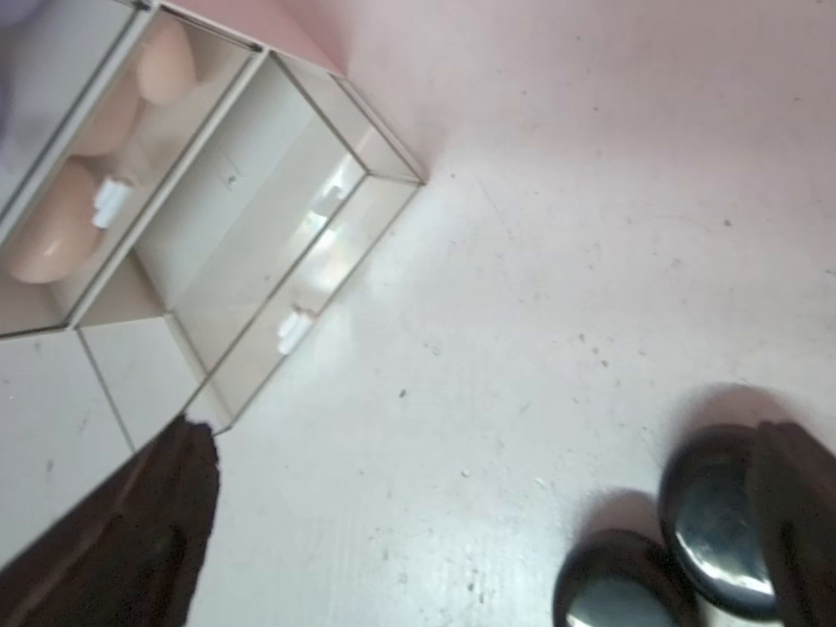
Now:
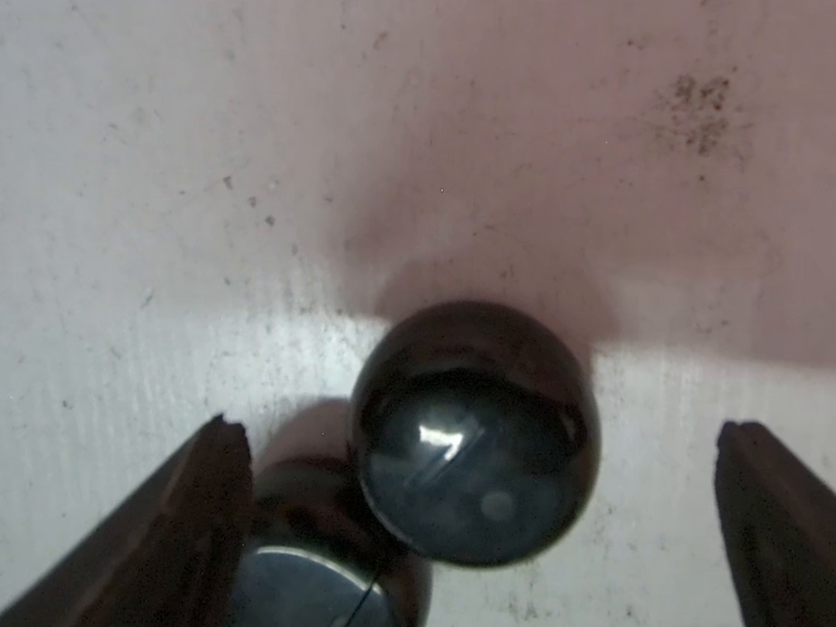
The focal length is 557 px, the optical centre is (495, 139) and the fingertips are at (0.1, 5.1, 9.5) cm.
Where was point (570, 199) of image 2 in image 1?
[798, 365]
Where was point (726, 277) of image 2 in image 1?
out of view
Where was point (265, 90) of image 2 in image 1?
[608, 286]
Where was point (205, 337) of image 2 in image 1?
[557, 436]
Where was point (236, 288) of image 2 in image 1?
[579, 405]
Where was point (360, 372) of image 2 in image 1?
[660, 473]
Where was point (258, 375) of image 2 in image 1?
[588, 467]
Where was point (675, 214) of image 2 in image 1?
out of view
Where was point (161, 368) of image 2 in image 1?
[526, 455]
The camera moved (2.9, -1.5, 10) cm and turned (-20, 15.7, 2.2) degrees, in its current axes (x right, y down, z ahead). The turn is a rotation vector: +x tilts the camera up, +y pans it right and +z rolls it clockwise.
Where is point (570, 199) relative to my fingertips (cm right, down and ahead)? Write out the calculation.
In image 1: (798, 365)
Lens distortion: small, but non-square pixels can throw off triangulation
Estimated depth ≈ 10.9 cm
Right of the camera = (x - centre x) * depth / focal length = (570 - 495) * 10.9 / 557 = 1.5 cm
Down from the camera = (y - centre y) * depth / focal length = (199 - 139) * 10.9 / 557 = 1.2 cm
From the fingertips = (right, down, depth) - fingertips = (1.5, 1.2, 10.9) - (0.1, 5.1, 9.5) = (1.4, -3.9, 1.4) cm
Would closing now pinch that exact spot? no
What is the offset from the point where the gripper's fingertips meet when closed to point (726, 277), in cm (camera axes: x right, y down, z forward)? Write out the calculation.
In image 1: out of view, so can't triangulate
Estimated depth ≈ 10.9 cm
Right of the camera ≈ 4.5 cm
Down from the camera ≈ 2.5 cm
From the fingertips = (right, down, depth) - fingertips = (4.5, 2.5, 10.9) - (0.1, 5.1, 9.5) = (4.4, -2.6, 1.4) cm
Would closing now pinch that exact spot? no
